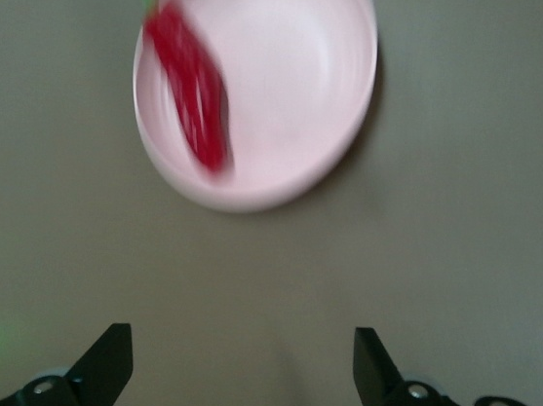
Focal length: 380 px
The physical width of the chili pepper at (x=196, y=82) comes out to 0.040 metres.
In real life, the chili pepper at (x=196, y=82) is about 0.146 metres long.
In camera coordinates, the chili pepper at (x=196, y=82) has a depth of 0.300 metres.
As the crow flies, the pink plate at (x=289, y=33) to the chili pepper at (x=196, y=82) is 0.081 metres.
